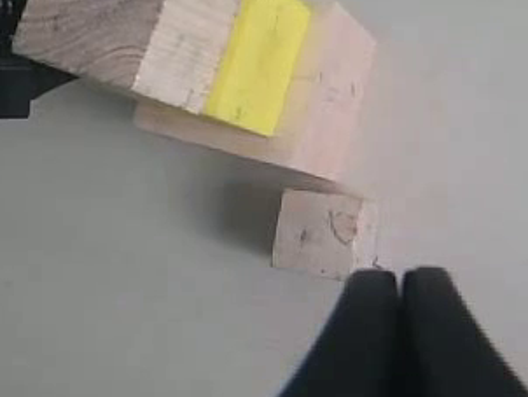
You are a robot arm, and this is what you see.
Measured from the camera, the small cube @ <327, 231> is 16.1 inches away.
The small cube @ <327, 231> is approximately 1.9 inches in width.
